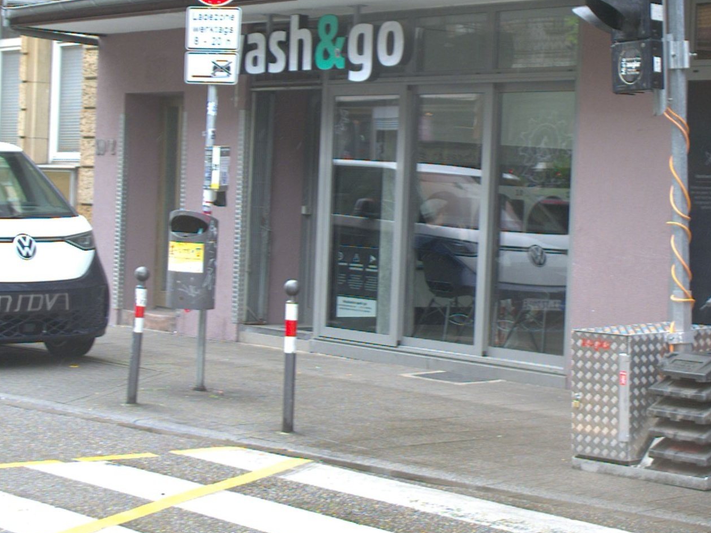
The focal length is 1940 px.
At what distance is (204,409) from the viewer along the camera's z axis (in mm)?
13571

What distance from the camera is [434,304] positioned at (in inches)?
756

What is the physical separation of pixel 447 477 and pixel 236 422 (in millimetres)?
2363

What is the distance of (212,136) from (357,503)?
9.31 meters

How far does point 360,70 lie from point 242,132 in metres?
2.42

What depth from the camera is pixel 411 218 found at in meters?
16.3

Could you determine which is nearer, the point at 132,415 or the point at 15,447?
the point at 15,447

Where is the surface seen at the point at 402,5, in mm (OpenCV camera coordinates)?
(377, -2084, 15662)

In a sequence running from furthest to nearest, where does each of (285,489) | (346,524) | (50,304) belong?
(50,304) → (285,489) → (346,524)

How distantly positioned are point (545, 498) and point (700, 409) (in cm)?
98

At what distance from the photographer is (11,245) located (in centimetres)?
1568

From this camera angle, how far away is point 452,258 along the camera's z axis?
16464 millimetres

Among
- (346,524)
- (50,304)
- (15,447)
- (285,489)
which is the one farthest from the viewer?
(50,304)

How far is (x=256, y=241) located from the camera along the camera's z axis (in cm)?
1815

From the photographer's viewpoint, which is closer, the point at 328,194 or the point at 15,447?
the point at 15,447

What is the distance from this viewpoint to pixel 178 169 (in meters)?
20.0

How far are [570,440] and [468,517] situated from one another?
305cm

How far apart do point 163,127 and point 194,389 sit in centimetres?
598

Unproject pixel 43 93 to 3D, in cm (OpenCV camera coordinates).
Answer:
(-352, -194, 2179)

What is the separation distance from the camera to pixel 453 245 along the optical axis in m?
16.5

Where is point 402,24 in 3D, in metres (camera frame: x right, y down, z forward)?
(0.37, -1.93, 15.60)

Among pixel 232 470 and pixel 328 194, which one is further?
pixel 328 194

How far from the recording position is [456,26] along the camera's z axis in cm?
1736
